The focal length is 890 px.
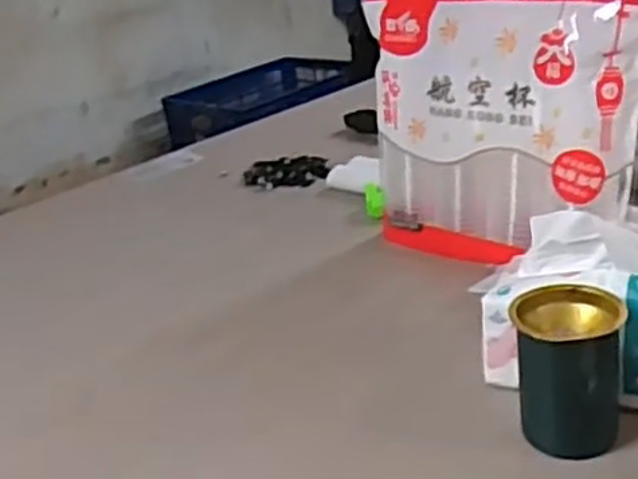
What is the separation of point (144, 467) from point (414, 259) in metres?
0.382

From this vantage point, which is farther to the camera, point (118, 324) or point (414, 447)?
point (118, 324)

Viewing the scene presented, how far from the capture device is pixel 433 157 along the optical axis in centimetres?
91.2

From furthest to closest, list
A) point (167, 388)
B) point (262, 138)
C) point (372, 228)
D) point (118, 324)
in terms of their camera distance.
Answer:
point (262, 138) > point (372, 228) > point (118, 324) > point (167, 388)

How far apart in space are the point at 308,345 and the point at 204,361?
9.3 cm

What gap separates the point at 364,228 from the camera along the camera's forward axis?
3.420 ft

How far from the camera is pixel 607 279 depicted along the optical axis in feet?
2.124

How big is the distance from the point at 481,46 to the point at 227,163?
0.574m

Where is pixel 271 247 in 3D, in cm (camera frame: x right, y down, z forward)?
(-5.5, 0.9, 104.9)

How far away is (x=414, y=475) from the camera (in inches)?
25.02

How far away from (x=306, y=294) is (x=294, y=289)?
0.074ft

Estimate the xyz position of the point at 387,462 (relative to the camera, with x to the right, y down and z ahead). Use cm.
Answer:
(5.0, 16.2, 65.1)

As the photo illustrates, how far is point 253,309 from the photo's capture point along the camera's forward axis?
2.927 feet

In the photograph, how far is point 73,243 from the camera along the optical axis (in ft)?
3.820

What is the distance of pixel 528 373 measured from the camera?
621mm

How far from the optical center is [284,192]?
1.178 m

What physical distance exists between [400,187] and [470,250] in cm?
11.0

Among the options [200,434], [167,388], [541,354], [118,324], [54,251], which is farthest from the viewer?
[54,251]

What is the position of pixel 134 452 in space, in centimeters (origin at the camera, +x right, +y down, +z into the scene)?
(-14.0, 16.3, 69.1)

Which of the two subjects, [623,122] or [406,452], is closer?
[406,452]

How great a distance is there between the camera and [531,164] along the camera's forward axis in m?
0.859

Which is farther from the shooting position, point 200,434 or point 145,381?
point 145,381

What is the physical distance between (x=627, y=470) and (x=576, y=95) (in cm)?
34.2
